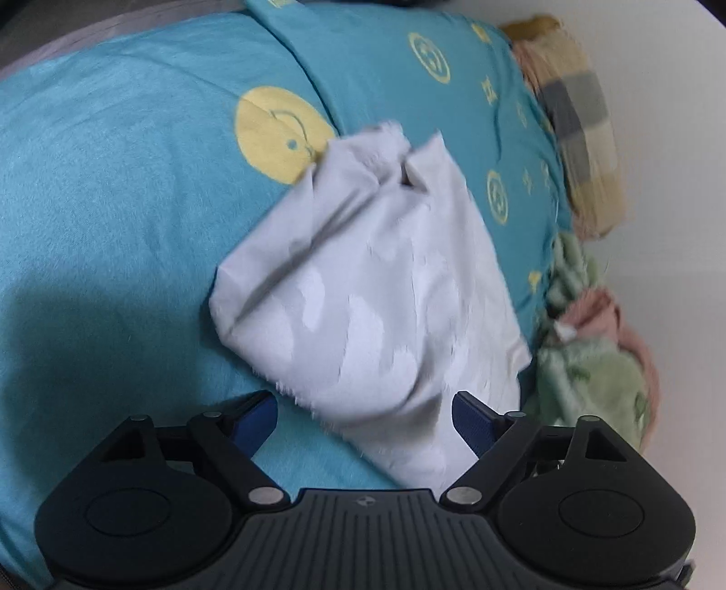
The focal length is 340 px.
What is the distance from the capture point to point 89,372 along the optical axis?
0.096 m

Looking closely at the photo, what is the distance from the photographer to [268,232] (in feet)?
0.488

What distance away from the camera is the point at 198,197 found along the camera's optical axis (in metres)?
0.131

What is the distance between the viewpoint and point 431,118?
289 millimetres

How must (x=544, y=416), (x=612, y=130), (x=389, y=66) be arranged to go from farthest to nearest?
(x=612, y=130), (x=544, y=416), (x=389, y=66)

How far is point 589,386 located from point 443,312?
0.456 meters

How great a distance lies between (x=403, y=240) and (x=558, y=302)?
0.655m

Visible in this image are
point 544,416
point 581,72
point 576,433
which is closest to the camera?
point 576,433

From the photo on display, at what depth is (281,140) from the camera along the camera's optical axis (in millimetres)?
162

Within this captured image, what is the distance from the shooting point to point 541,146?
2.146 feet

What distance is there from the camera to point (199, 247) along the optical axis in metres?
0.132

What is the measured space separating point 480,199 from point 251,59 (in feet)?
0.959

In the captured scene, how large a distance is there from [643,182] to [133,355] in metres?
1.481

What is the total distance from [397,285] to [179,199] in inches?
4.23

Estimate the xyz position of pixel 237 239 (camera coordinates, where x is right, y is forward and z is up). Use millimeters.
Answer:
(-60, 146, 35)

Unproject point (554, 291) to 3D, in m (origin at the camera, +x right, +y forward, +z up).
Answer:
(0.433, 0.697, 0.058)

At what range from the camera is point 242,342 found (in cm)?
12.4

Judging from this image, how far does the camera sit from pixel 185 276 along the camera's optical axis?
128 mm

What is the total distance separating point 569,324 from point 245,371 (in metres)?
0.658

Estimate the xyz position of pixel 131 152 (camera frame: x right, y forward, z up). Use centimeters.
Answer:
(-10.1, 10.7, 7.1)

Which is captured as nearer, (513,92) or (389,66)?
(389,66)

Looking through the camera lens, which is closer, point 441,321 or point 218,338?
point 218,338
